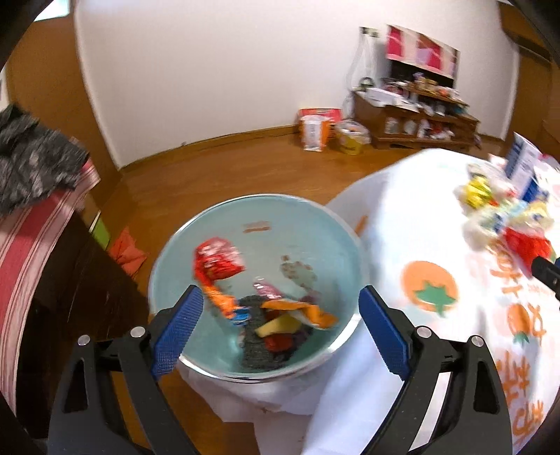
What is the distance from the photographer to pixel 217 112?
162.4 centimetres

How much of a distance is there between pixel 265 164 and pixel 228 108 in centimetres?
67.2

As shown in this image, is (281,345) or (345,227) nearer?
(345,227)

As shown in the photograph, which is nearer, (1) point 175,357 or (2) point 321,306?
(1) point 175,357

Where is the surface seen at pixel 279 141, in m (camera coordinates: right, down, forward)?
(-0.012, -0.765, 1.759)

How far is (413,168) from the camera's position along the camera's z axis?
0.29 m

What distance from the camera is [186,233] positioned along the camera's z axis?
0.25 meters

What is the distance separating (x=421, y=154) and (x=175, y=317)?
42.9 centimetres

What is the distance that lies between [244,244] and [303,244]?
0.09 m

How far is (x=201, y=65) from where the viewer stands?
127.1 centimetres

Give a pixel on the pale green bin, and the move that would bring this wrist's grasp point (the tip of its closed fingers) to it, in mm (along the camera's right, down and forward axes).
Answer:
(336, 224), offset (63, -41, 108)

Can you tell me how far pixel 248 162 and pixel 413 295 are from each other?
5.111ft

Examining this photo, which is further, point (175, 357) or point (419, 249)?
point (419, 249)

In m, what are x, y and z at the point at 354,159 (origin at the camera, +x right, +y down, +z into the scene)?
(0.548, -0.528, 1.490)

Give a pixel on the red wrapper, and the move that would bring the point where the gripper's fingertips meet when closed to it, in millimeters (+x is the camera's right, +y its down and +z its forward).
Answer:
(219, 261), offset (-79, 6, 140)

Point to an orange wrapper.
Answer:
(305, 312)

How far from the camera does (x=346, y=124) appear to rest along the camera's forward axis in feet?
4.87

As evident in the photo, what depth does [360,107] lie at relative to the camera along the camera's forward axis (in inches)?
62.92

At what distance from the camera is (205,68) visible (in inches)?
51.08

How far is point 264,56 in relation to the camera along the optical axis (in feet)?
4.30
